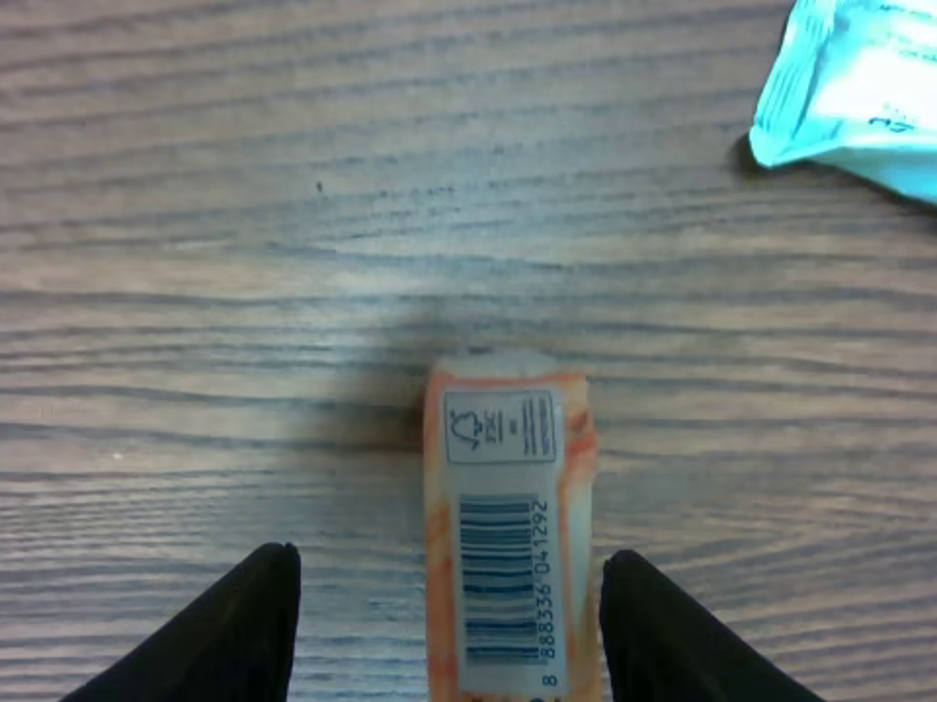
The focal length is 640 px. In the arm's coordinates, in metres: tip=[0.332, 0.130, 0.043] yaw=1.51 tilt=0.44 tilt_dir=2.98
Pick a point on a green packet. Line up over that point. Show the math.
Green packet: pixel (922, 96)
Spot straight below the gripper: (453, 580)
Offset right in the image ≈ 0.099 m
Offset up in the image ≈ 0.088 m
Image right, in the arm's axes = (cos(yaw), sin(yaw)) = (cos(1.51), sin(1.51)) = (0.061, 0.998)
Image up, in the arm's axes = (-sin(yaw), cos(yaw)) = (-0.998, 0.061)
Move = offset right × image right + offset up × image up = 0.099 × (0.061, 0.998) + 0.088 × (-0.998, 0.061) = (-0.082, 0.104) m
Target = tip + move = (0.332, 0.130) + (-0.082, 0.104) = (0.250, 0.234) m
Length of the move = √((-0.082)² + 0.104²) = 0.132 m
Already lined up (within 0.02 m)? 0.132 ≥ 0.02, so no
